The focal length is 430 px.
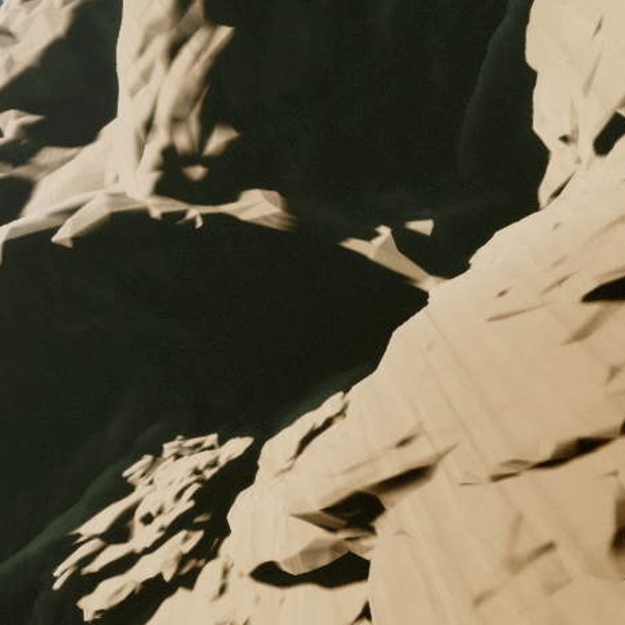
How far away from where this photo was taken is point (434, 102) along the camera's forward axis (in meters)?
24.2

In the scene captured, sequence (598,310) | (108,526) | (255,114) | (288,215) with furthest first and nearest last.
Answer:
(255,114)
(288,215)
(108,526)
(598,310)

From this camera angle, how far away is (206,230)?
20.0 metres

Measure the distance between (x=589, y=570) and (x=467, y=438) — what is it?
3.12 meters

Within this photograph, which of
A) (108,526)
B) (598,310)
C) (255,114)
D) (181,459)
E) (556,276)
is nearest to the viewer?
(598,310)

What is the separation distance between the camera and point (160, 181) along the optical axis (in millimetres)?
22182

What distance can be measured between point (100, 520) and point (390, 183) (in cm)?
1983

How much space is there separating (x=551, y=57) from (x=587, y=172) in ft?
14.9

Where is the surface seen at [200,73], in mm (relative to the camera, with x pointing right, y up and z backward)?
(-5497, 11811, -21480)

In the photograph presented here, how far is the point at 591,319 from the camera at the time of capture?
9080 millimetres

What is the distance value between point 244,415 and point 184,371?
4.37m

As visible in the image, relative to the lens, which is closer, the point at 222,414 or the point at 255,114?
the point at 222,414

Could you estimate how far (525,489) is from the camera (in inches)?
321

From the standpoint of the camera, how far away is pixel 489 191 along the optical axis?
63.7 feet

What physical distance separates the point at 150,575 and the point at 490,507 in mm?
10800

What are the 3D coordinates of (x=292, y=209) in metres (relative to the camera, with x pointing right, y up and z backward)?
(-0.86, 4.63, -19.36)

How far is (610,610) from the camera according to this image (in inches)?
176

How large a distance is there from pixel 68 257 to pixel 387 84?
18.6 metres

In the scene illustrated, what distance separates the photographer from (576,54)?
558 inches

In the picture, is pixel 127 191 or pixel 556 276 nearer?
pixel 556 276

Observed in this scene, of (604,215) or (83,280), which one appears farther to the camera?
(83,280)

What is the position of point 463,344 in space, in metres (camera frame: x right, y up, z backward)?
(3.81, -0.80, -10.84)

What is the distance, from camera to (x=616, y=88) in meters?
13.4
